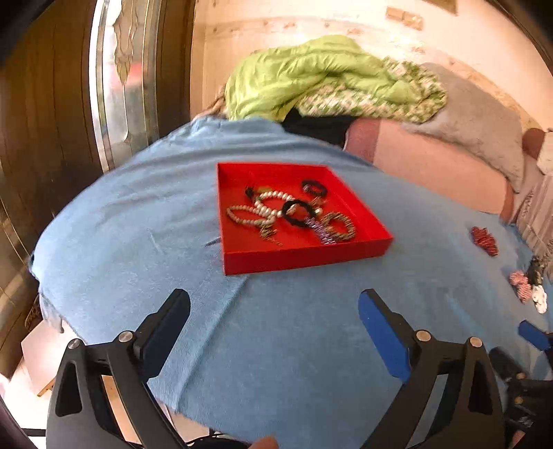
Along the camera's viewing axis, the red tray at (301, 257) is 24.1 cm out.
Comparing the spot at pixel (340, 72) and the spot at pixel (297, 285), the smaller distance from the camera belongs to the spot at pixel (297, 285).
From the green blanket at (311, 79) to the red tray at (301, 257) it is 68.2 cm.
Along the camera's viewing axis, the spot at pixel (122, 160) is 74.5 cm out.
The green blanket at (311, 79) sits 60.7 cm from the camera.
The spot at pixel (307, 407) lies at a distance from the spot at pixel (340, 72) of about 87.3 cm.
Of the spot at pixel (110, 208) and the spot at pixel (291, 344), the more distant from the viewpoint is the spot at pixel (110, 208).
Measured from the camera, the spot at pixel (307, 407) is 13.0 cm away.
